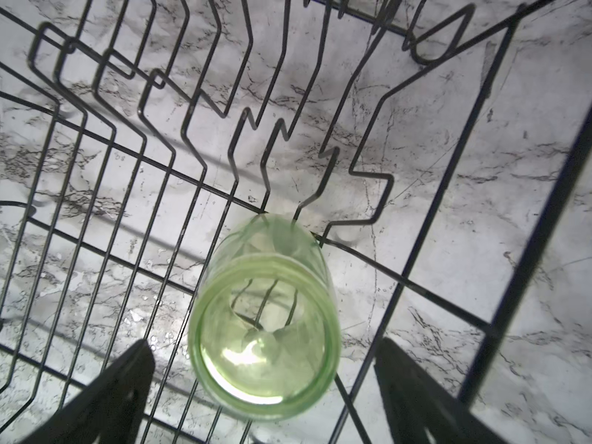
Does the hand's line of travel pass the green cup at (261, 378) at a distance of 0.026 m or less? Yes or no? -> Yes
